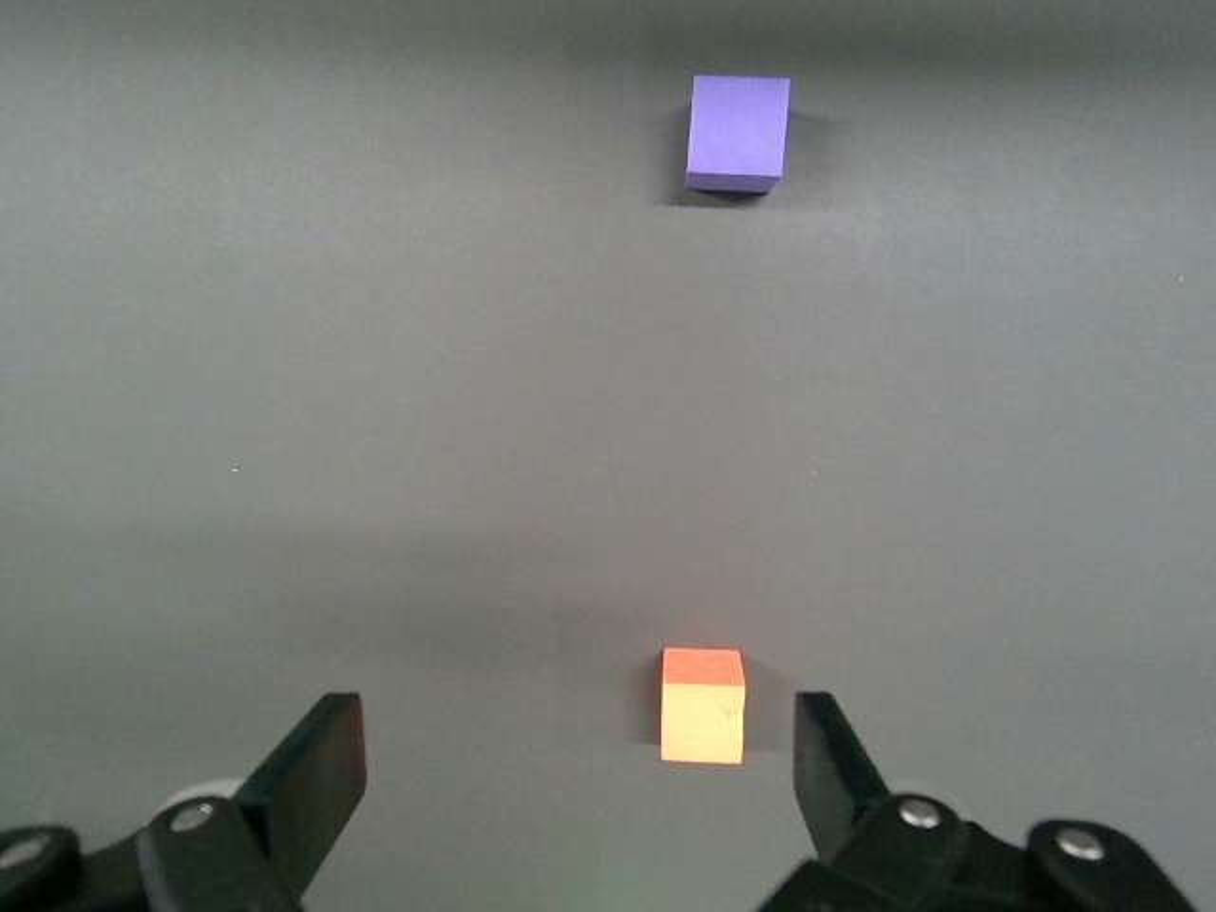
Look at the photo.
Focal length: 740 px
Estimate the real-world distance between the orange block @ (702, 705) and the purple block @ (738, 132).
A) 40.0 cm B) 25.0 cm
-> A
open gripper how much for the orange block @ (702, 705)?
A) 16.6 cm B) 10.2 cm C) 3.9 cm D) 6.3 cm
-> D
